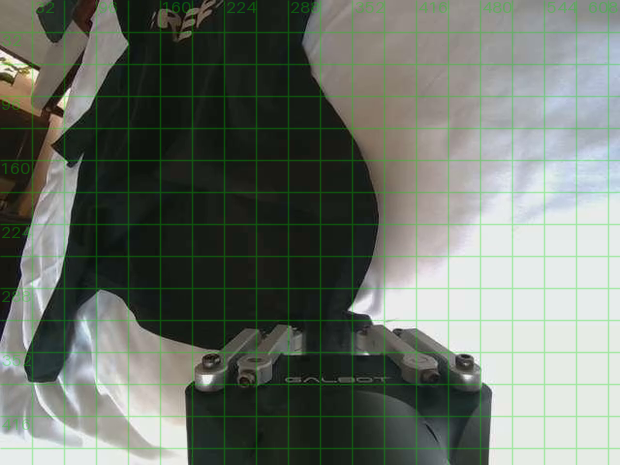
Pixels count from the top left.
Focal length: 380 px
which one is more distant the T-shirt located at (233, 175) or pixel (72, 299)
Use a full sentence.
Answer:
Measured from the camera, the farther of the T-shirt located at (233, 175) and pixel (72, 299) is pixel (72, 299).
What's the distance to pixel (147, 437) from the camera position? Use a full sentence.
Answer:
The estimated depth of pixel (147, 437) from the camera is 336 mm.
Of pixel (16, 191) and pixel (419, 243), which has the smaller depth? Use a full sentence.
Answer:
In the comparison between pixel (16, 191) and pixel (419, 243), the closer to the camera is pixel (419, 243).
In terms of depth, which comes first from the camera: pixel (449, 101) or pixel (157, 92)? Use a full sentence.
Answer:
In the depth comparison of pixel (449, 101) and pixel (157, 92), the closer one is pixel (449, 101).
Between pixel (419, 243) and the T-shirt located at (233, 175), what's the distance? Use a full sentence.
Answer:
The direct distance between pixel (419, 243) and the T-shirt located at (233, 175) works out to 141 mm.
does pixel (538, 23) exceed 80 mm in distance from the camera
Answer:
yes
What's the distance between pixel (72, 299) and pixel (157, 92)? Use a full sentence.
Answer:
Going straight from pixel (72, 299) to pixel (157, 92) covers 240 mm.
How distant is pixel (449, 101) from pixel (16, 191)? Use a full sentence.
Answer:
The Euclidean distance from pixel (16, 191) to pixel (449, 101) measures 5274 mm.
